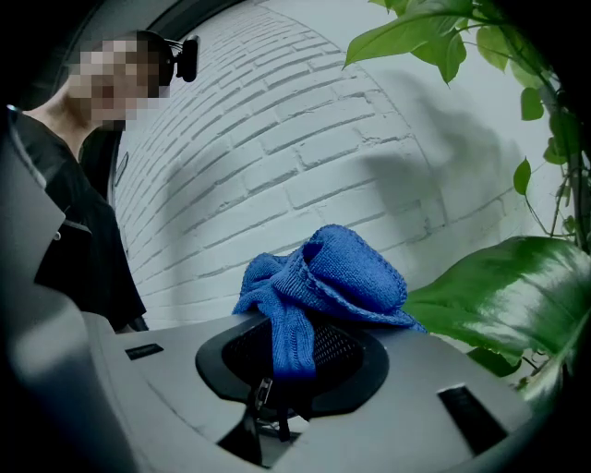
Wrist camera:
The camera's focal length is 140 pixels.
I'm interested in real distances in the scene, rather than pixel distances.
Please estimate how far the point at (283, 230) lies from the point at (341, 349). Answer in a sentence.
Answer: The straight-line distance between the point at (283, 230) and the point at (341, 349) is 23.8 cm.
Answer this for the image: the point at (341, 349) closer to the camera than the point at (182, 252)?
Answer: yes
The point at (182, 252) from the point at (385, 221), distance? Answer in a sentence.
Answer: Taking depth into account, the point at (182, 252) and the point at (385, 221) are 54.5 cm apart.
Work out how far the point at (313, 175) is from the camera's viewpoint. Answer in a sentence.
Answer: The camera sees the point at (313, 175) at a depth of 26.2 cm.
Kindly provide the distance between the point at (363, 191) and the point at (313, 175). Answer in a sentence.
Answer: The point at (363, 191) and the point at (313, 175) are 10.2 cm apart.
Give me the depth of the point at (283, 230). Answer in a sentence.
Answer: Relative to the camera, the point at (283, 230) sits at a depth of 28.4 cm.
